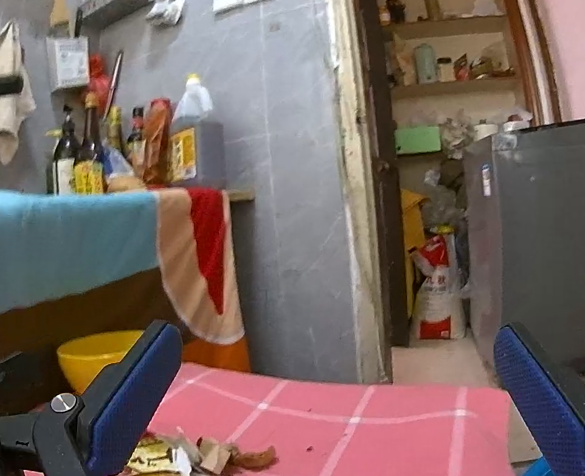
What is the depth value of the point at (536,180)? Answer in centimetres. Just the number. 92.3
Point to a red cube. No red cube in this image
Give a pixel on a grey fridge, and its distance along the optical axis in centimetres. (550,247), 93.2 centimeters
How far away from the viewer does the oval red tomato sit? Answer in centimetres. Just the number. Not in this picture
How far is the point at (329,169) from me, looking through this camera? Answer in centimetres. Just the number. 76.7
